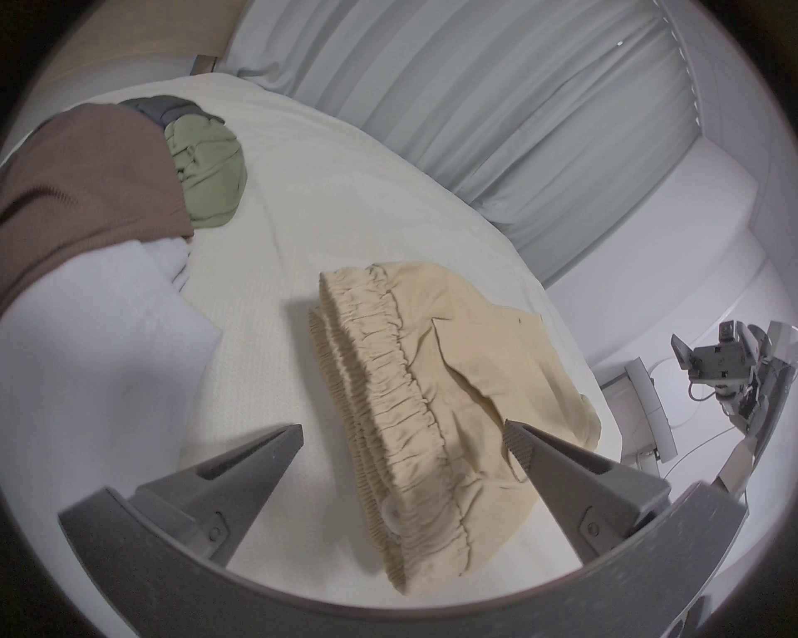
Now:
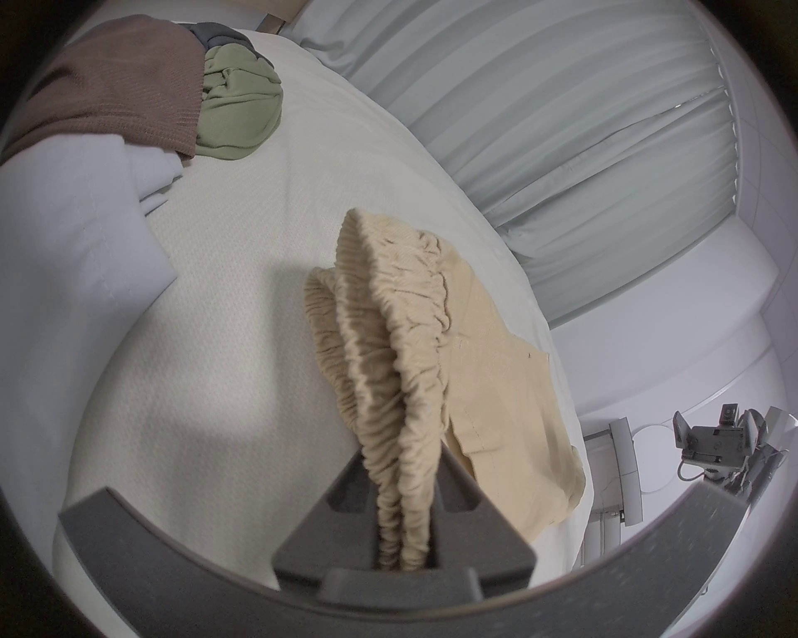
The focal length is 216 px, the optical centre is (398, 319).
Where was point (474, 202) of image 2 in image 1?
[443, 184]
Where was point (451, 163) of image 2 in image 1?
[412, 152]
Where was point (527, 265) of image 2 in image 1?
[509, 232]
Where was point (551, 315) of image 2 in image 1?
[545, 274]
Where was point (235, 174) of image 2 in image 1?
[230, 237]
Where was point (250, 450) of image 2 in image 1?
[305, 437]
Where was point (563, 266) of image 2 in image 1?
[545, 225]
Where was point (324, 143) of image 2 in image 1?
[290, 180]
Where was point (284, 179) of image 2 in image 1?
[268, 229]
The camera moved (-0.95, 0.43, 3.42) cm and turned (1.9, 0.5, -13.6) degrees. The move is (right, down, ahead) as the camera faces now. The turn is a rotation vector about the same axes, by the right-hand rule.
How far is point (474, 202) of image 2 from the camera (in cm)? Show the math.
In image 1: (443, 184)
Lens distortion: too large to triangulate
Estimated depth ≈ 109.4 cm
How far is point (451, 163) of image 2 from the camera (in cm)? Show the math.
In image 1: (412, 152)
Lens distortion: too large to triangulate
Estimated depth ≈ 91.8 cm
